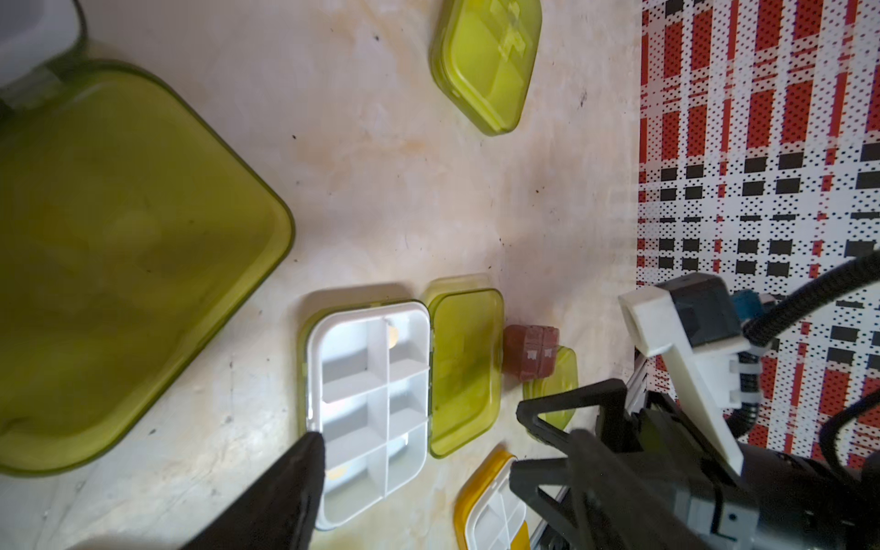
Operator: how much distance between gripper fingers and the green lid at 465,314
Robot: 0.113 m
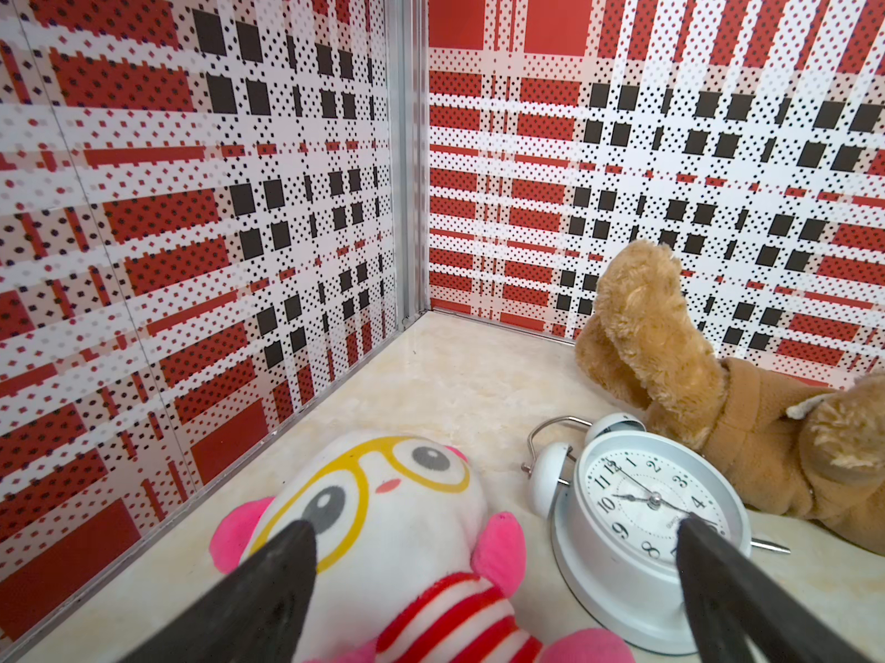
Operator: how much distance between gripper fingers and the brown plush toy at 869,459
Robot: 0.227 m
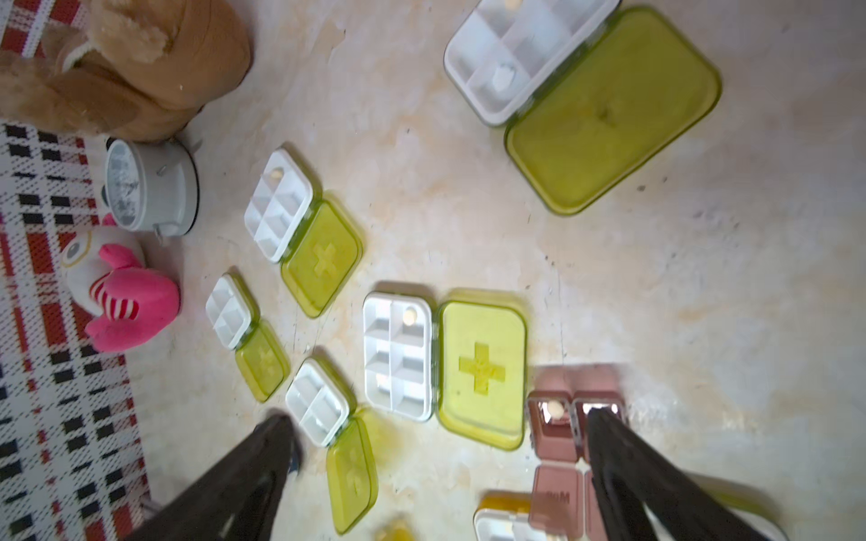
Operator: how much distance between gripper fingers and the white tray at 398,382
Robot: 0.161 m
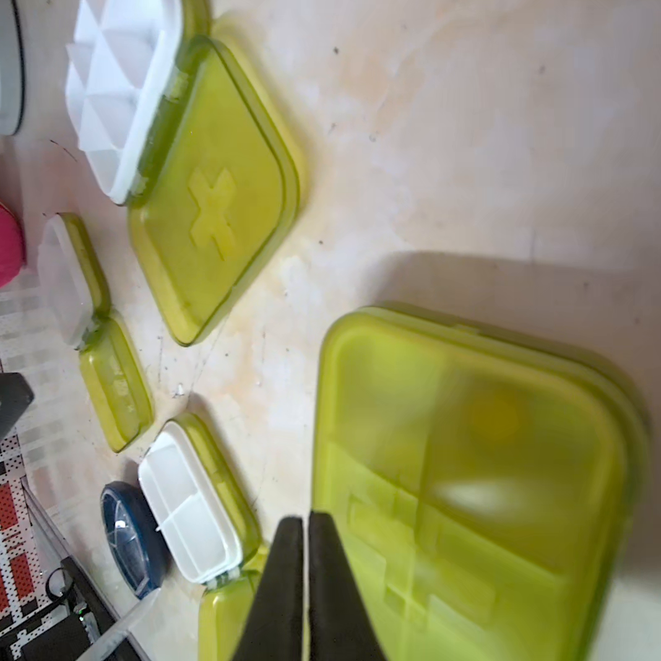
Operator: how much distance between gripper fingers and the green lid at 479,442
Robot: 0.046 m
